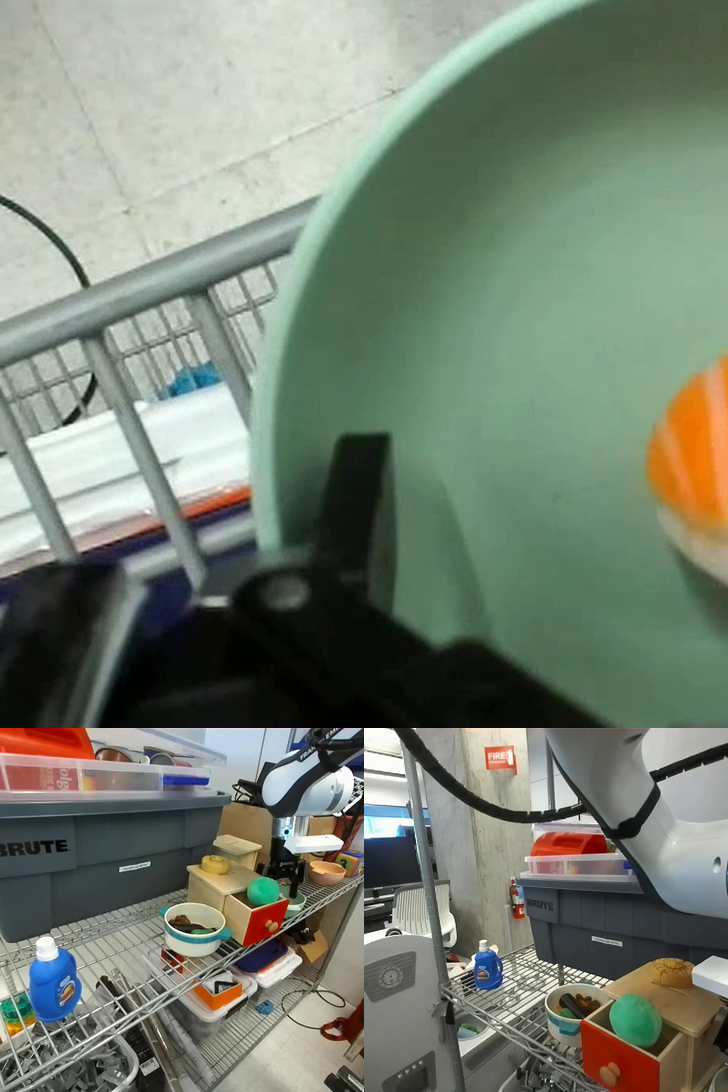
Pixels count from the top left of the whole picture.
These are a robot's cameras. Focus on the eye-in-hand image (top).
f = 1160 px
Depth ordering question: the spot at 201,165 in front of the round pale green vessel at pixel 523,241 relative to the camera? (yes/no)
no
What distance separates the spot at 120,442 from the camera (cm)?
64.7 cm or so.
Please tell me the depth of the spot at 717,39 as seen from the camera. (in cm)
I'd estimate 14.0 cm.
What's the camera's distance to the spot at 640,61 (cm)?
I'd estimate 14.3 cm.
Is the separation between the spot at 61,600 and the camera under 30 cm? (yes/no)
yes
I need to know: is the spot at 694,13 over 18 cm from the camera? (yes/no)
no
